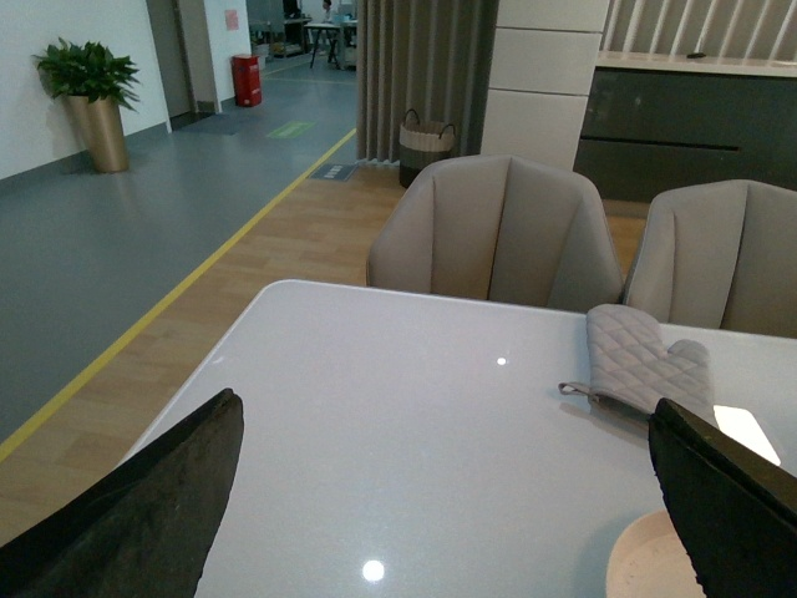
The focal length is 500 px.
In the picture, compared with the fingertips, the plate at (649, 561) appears lower.
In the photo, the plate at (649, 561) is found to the right of the gripper.
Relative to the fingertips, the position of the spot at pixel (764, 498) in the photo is lower.
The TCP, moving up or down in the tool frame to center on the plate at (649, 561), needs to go 33.6 centimetres down.
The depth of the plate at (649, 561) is 42.7 centimetres.
